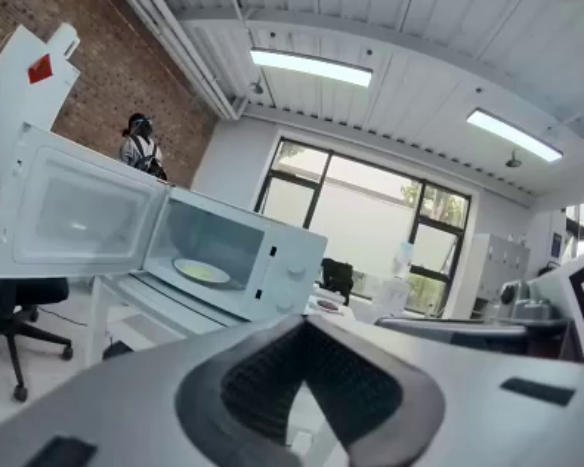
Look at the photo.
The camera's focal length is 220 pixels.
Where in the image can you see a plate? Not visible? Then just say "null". [198, 271]
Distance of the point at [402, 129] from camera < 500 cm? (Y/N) Y
